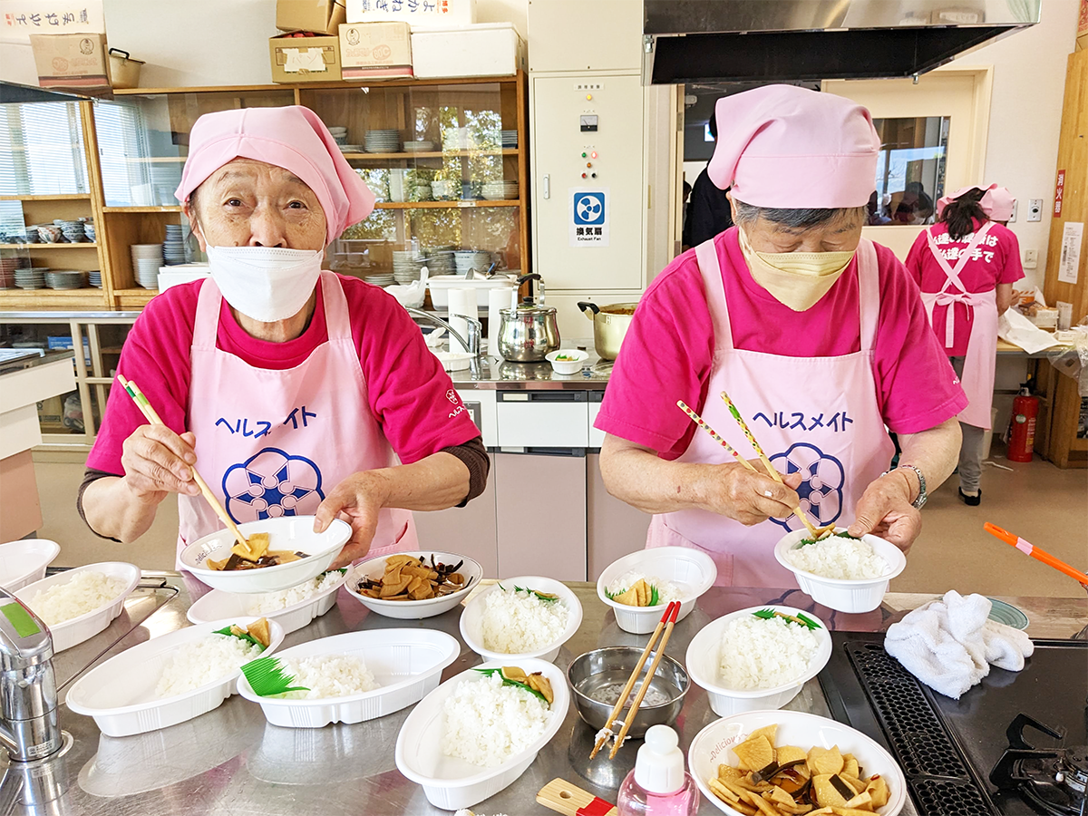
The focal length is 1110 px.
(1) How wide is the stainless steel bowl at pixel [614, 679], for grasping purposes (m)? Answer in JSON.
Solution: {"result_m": 0.12}
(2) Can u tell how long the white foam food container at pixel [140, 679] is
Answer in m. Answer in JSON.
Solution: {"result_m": 0.23}
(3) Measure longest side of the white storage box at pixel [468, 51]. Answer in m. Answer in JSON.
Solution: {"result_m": 0.39}
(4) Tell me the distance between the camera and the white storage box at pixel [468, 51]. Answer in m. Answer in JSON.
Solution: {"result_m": 3.81}
